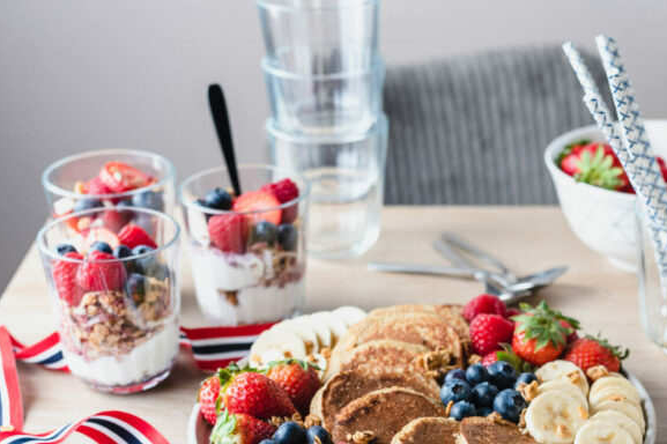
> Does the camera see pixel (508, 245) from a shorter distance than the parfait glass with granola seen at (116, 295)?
No.
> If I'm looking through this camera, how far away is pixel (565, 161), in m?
Around 1.164 m.
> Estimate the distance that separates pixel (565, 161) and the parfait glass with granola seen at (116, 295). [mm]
Around 348 mm.
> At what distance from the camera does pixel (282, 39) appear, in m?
Around 1.200 m.
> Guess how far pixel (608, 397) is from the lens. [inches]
Around 36.7 in.
